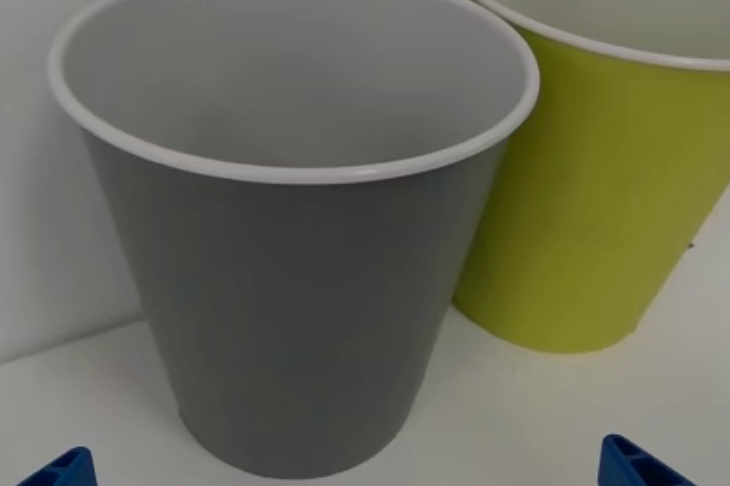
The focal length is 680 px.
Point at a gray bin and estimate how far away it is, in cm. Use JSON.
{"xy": [294, 206], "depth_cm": 23.4}
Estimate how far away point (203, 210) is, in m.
0.243
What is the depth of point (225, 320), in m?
0.295
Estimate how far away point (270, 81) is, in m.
0.396
